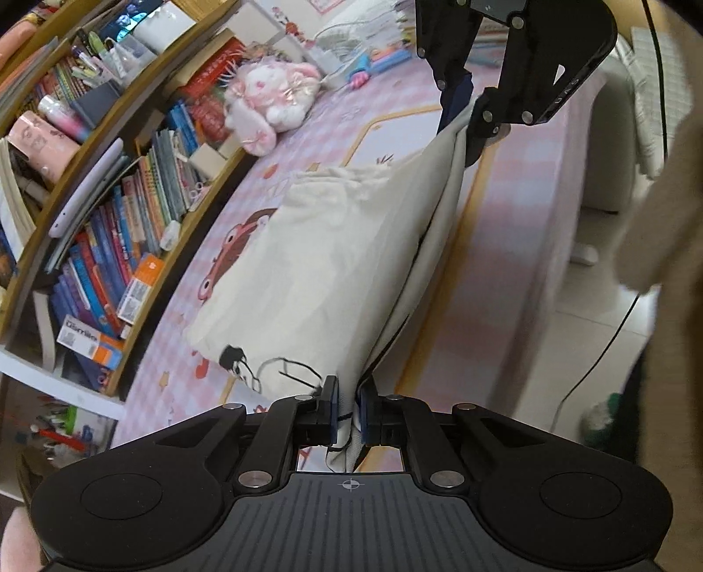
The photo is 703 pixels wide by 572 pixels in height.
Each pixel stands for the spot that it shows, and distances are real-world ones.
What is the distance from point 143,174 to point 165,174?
0.175ft

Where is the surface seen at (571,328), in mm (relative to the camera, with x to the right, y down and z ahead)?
(615, 68, 777)

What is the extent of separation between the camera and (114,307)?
58.0cm

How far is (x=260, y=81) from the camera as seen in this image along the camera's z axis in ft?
1.726

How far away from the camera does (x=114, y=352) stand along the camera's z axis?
53.9cm

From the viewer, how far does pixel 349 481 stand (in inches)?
2.42

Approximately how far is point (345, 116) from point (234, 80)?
26.9 centimetres

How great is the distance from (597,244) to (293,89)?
0.947 meters

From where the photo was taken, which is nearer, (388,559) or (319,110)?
(388,559)

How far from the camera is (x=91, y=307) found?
542 mm

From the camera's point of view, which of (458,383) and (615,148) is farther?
(615,148)

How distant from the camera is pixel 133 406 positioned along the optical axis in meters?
0.520

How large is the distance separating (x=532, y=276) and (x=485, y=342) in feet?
0.197

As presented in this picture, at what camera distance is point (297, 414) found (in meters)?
0.099

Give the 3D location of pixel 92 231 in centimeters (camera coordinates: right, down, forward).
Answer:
(-53.4, -15.1, 51.3)

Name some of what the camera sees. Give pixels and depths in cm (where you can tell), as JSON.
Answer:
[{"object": "folded garment", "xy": [334, 264]}, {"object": "pink checked tabletop", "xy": [505, 282], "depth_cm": 22.5}]

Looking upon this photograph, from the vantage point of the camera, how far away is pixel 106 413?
0.532m

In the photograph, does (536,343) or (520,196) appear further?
(520,196)
